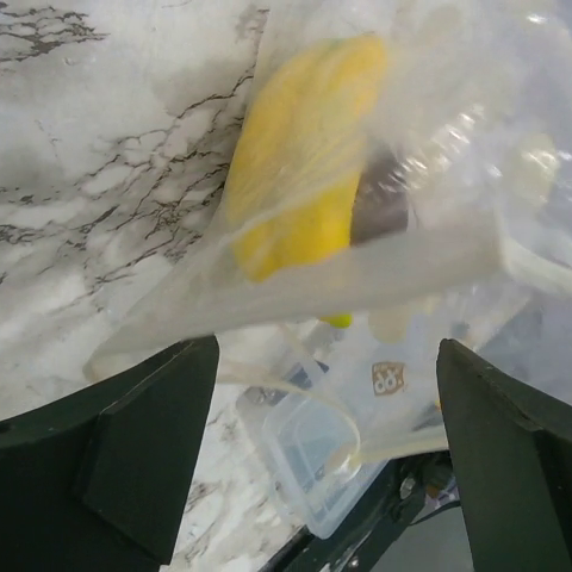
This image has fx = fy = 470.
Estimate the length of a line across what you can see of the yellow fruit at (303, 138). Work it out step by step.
Real span ≈ 12.1 cm
Opposite edges: (276, 270), (324, 41)
Apparent span = sqrt((324 - 276)^2 + (270 - 41)^2) = 234 px
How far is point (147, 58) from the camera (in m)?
0.216
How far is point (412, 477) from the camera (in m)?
0.531
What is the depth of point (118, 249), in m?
0.227
